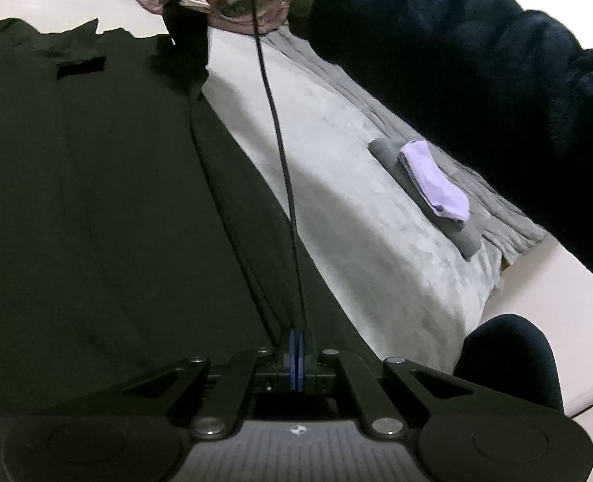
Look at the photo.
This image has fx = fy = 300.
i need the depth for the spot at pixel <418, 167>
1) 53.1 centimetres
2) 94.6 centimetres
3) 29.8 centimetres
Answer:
1)
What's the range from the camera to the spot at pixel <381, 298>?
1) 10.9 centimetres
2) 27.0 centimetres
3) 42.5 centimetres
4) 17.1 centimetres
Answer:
2)
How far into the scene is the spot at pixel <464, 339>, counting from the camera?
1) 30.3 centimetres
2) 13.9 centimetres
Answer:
1)
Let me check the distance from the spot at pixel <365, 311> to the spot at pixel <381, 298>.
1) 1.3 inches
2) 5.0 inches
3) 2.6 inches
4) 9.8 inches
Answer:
1)
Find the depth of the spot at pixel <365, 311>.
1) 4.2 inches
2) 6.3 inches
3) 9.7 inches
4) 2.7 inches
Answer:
3)
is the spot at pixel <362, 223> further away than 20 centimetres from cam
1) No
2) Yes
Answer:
2)
